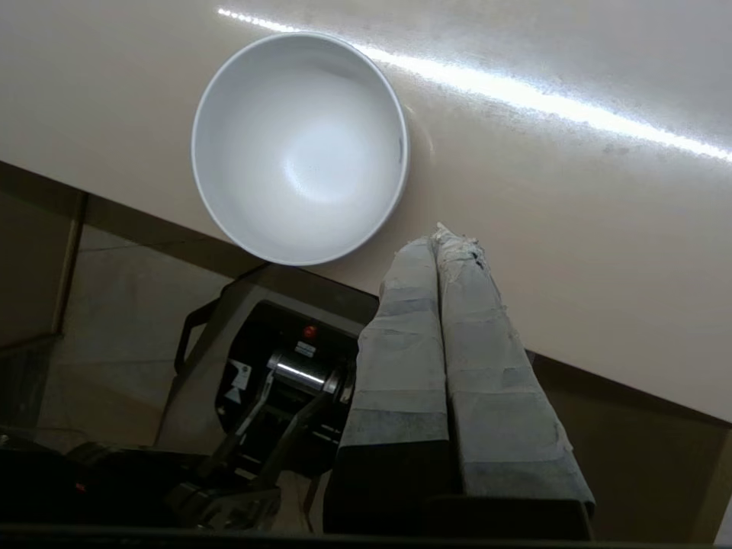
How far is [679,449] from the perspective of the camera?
1.197 ft

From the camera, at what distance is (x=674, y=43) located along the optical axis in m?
0.25

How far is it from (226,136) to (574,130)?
19.3cm

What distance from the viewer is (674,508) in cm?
35.3

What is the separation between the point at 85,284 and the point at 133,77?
4.554 ft

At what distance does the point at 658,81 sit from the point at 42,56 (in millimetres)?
392

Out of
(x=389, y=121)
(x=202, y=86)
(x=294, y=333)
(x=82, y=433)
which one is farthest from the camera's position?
(x=82, y=433)

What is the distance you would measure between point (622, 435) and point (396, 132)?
41.0cm

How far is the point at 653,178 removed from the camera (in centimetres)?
26.3

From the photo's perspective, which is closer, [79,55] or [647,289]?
[647,289]

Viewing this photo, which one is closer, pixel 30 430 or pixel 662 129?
pixel 662 129

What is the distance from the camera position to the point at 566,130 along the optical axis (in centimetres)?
27.1

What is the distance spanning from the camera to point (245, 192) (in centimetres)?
27.8

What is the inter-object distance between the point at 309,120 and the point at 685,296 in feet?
0.78

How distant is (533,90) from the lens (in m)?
0.27

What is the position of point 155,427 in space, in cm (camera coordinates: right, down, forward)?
(-64.1, 47.0, 153.7)

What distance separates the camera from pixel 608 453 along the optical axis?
506 millimetres

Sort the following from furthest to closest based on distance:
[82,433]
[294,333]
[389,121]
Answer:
[82,433] → [294,333] → [389,121]

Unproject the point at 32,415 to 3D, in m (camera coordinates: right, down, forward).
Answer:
(-1.041, 0.441, 1.585)

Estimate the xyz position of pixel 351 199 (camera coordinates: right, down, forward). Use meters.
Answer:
(-0.008, -0.044, 0.288)

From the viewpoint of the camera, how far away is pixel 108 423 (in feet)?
5.14

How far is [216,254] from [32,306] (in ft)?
1.75

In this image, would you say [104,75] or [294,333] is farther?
[294,333]
